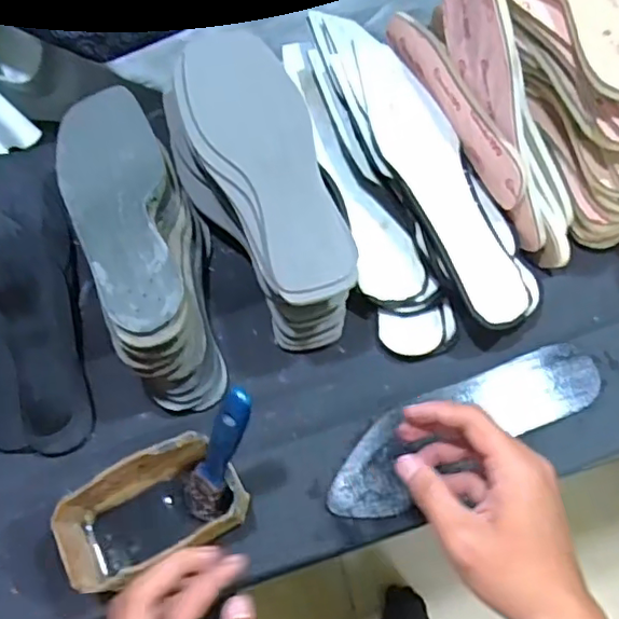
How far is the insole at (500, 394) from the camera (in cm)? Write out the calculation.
Opposite edges: (326, 506), (589, 355)
Real size parallel to the image plane ≈ 25.1 cm
Apparent size = sqrt((589 - 326)^2 + (506 - 355)^2) = 303 px
Focal length ≈ 620 px
Distance from the camera = focal length * real size / apparent size = 620 * 25.1 / 303 = 51.4 cm
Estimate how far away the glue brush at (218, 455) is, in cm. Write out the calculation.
Opposite edges: (236, 386), (196, 519)
Real size parallel to the image plane ≈ 9.7 cm
Apparent size = sqrt((236 - 196)^2 + (519 - 386)^2) = 139 px
Distance from the camera = focal length * real size / apparent size = 620 * 9.7 / 139 = 43.3 cm
